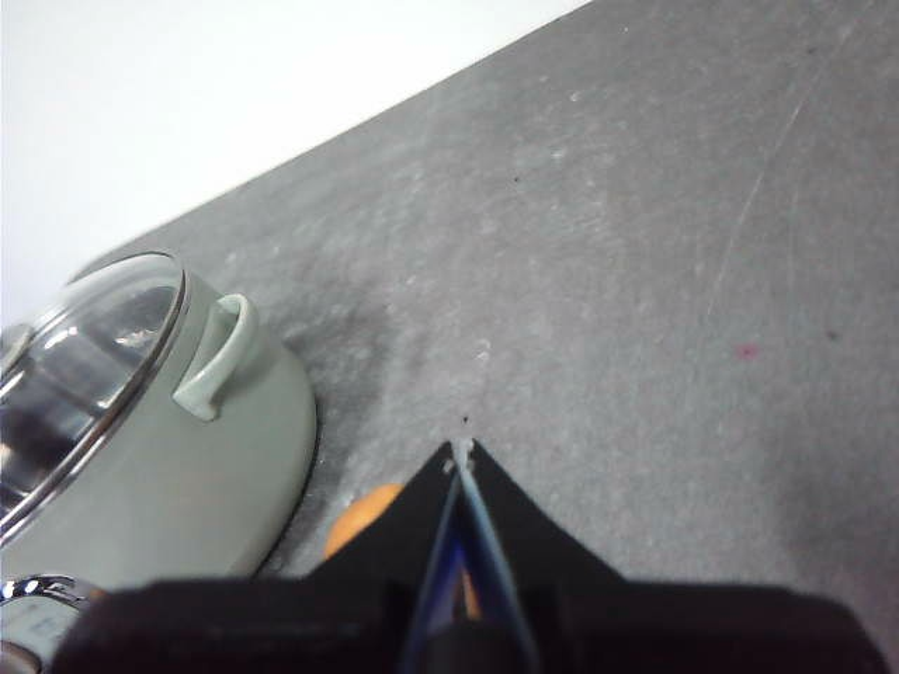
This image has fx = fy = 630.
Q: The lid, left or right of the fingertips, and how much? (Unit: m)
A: left: 0.272
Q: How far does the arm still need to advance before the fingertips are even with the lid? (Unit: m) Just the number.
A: 0.299
